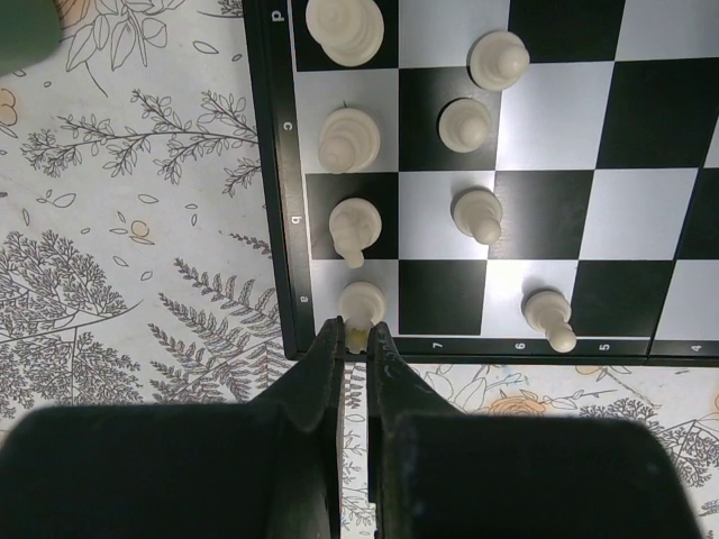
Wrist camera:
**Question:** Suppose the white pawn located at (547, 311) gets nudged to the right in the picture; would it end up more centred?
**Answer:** No

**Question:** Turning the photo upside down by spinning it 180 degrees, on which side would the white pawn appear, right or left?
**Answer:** Left

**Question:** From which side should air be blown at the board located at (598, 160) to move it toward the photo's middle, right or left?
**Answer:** Right

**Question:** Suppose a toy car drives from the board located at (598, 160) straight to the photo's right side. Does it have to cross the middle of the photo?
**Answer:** No

